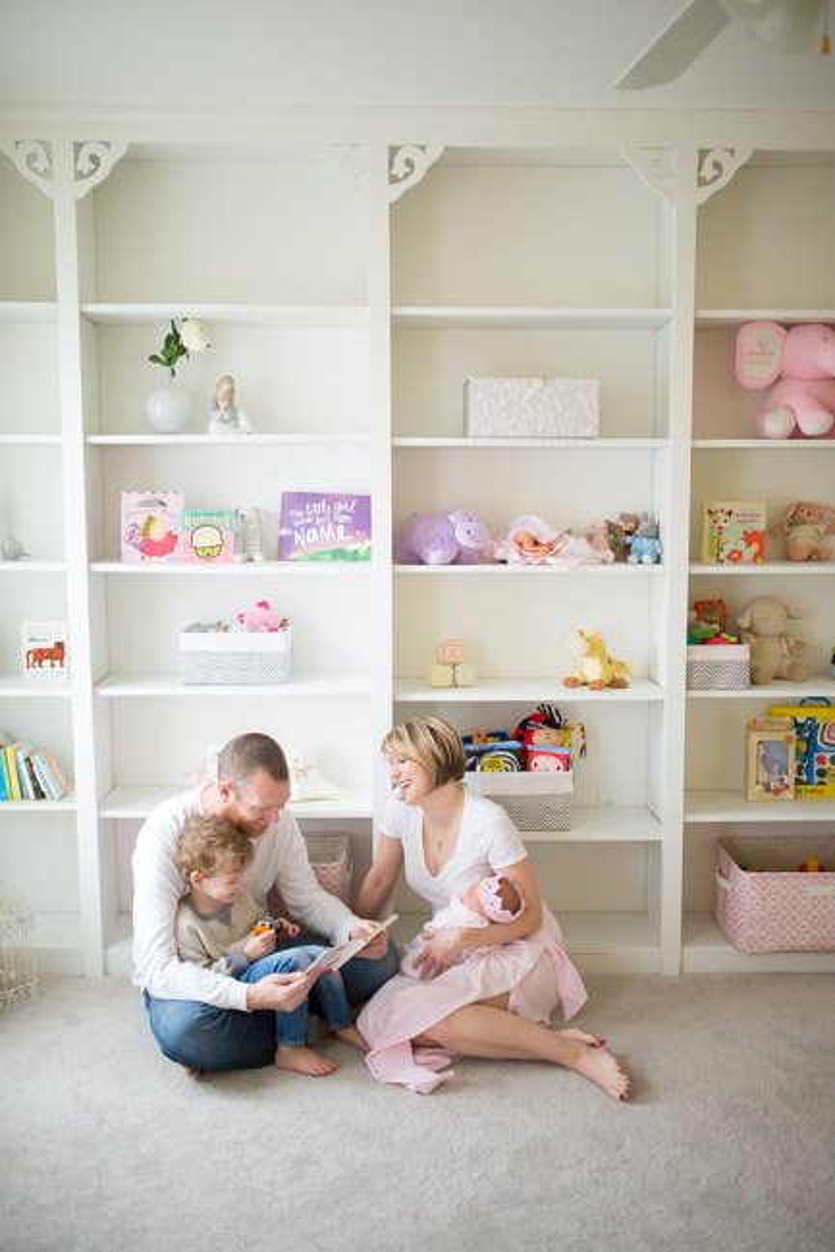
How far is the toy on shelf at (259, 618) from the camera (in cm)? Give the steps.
Endpoints: (235, 619), (288, 621)
Physical size: about 16.5 cm
Size in pixels = sqrt((288 - 235)^2 + (621 - 619)^2) = 53 px
Focal length: about 1080 px
Depth = focal length * physical size / size in pixels = 1080 * 16.5 / 53 = 336.2 cm
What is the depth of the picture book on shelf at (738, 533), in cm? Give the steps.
Endpoints: (702, 533), (766, 533)
Physical size: about 19.8 cm
Size in pixels = 766 - 702 = 64 px
Depth = focal length * physical size / size in pixels = 1080 * 19.8 / 64 = 334.1 cm
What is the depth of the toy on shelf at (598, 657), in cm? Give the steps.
Endpoints: (563, 681), (629, 681)
Physical size: about 20.8 cm
Size in pixels = 629 - 563 = 66 px
Depth = focal length * physical size / size in pixels = 1080 * 20.8 / 66 = 340.4 cm
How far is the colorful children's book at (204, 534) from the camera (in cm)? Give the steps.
Endpoints: (180, 538), (234, 538)
Physical size: about 16.5 cm
Size in pixels = 234 - 180 = 54 px
Depth = focal length * physical size / size in pixels = 1080 * 16.5 / 54 = 330.0 cm
